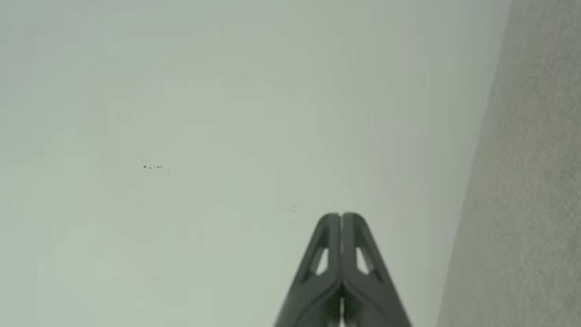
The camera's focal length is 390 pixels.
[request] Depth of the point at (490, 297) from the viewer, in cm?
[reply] About 31 cm.
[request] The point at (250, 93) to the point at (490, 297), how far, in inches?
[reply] About 14 in.
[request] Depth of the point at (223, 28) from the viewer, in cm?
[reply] It's about 49 cm away.
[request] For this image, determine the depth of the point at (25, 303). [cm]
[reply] The depth is 70 cm.
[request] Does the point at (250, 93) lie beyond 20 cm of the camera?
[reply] yes
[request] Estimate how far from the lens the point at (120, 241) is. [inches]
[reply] Depth: 25 in.
